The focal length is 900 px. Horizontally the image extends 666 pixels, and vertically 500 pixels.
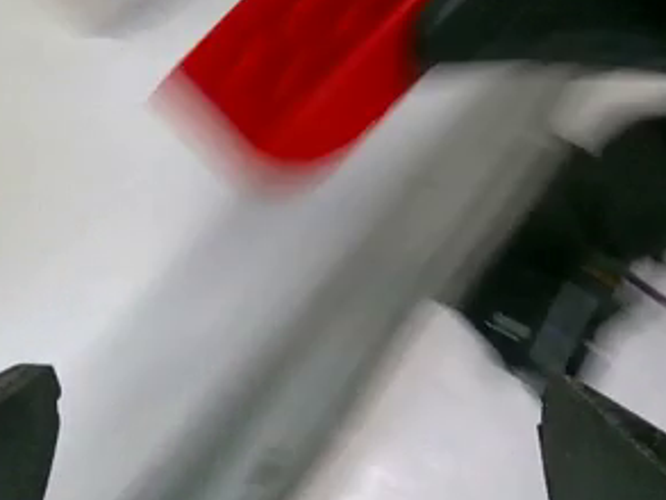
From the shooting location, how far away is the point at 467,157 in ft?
2.118

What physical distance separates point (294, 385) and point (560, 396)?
368 mm

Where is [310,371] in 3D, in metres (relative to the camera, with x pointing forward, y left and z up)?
(0.506, 0.013, -0.069)

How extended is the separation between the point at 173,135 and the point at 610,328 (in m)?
0.329

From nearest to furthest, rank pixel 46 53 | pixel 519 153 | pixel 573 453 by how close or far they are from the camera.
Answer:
pixel 573 453, pixel 46 53, pixel 519 153

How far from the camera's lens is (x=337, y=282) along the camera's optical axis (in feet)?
1.754

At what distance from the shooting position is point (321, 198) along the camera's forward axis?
551mm

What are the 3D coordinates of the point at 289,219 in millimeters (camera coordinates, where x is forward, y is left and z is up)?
(532, 26, 18)

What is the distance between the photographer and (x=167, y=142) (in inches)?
20.07

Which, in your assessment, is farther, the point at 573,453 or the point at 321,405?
the point at 321,405

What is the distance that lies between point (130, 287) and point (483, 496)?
238 mm

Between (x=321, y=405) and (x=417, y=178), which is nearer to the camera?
(x=321, y=405)

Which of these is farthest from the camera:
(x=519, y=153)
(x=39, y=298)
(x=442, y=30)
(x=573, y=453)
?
(x=519, y=153)

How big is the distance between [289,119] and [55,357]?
302mm

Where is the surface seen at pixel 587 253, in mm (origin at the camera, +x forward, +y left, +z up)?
(581, -165, -3)

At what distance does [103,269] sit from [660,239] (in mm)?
312

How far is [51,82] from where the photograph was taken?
486 millimetres

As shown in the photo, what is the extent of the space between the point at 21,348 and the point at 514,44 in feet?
1.047

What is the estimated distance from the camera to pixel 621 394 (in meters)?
0.621

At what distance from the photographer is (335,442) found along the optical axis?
19.30 inches

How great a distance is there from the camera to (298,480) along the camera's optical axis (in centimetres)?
47.1

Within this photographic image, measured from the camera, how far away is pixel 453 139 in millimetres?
640

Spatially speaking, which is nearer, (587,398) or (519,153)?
(587,398)
